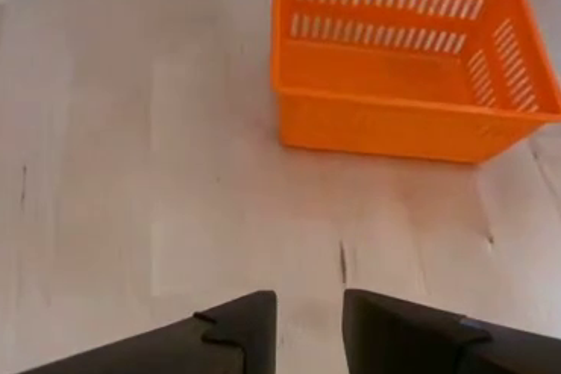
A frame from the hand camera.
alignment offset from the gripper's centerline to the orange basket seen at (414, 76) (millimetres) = right by 94; up by 42
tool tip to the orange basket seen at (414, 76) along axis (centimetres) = 25.7
